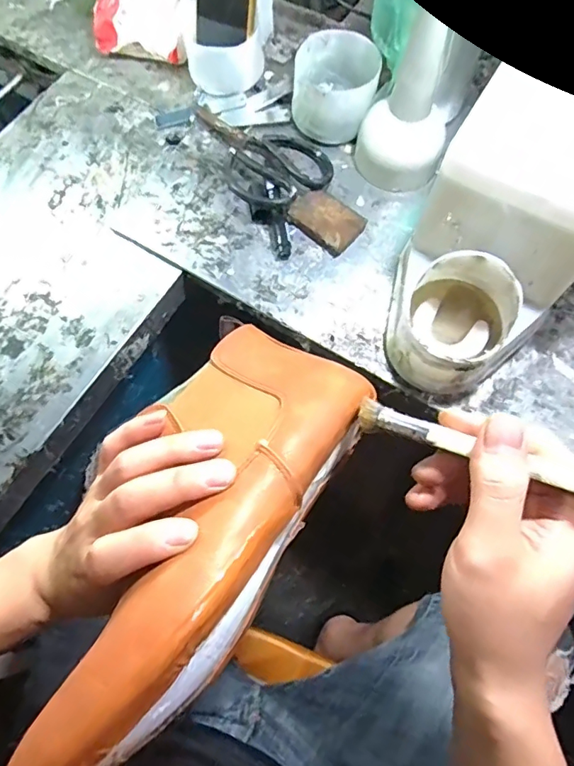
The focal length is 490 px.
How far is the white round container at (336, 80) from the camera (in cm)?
52.3
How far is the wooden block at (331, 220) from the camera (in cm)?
49.6
